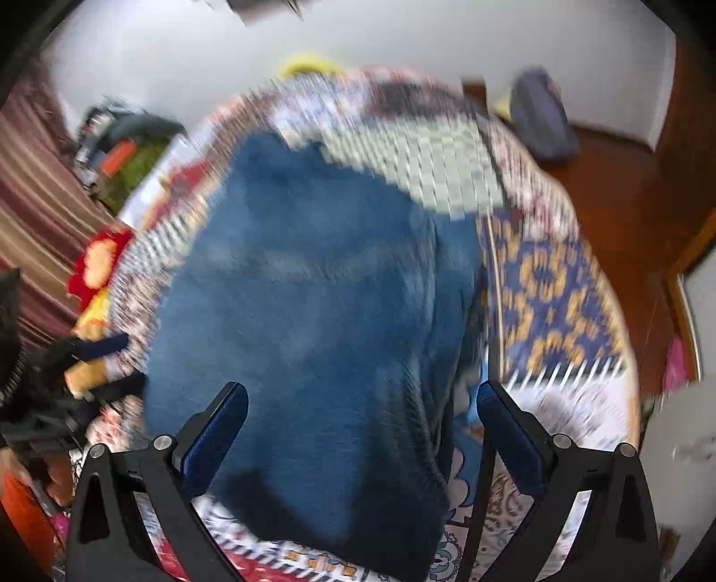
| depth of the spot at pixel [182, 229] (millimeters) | 347 |
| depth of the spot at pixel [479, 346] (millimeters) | 182 |
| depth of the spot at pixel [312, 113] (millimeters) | 445 |
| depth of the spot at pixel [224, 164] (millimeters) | 444 |
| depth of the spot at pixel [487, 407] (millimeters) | 93 |
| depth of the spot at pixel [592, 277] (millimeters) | 164 |
